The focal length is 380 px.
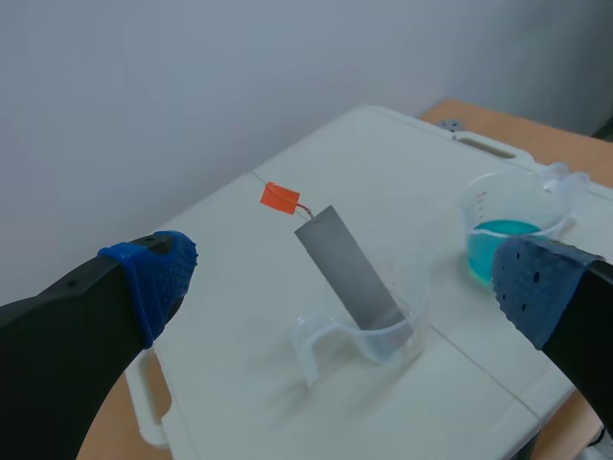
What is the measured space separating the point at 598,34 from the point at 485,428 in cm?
164.2

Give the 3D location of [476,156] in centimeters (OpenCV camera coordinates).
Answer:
(23.7, -11.4, 53.3)

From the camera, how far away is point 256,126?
804mm

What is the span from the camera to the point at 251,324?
1.430ft

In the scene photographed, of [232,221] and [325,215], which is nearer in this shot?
[325,215]

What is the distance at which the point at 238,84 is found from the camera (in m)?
0.74

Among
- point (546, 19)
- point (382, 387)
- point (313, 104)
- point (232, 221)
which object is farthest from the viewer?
point (546, 19)

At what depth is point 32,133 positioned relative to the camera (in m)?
0.59

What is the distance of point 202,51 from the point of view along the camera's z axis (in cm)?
67.3

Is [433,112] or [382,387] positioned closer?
[382,387]

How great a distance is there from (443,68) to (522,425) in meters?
0.96

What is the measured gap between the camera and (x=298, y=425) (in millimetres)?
340

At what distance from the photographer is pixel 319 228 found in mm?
349

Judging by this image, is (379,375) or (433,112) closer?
(379,375)

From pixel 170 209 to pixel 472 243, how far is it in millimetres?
616

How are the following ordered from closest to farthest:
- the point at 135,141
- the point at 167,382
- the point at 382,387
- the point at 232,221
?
the point at 382,387 < the point at 167,382 < the point at 232,221 < the point at 135,141

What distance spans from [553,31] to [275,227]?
122.3cm

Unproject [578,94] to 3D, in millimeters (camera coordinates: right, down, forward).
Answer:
(1087, -577, 1505)

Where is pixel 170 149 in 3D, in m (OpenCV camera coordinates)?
(-0.271, -0.169, 0.729)

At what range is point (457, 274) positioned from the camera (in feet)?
1.32

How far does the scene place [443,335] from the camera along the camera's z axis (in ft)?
1.18

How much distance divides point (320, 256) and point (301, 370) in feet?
0.40

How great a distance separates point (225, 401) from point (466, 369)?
234 mm
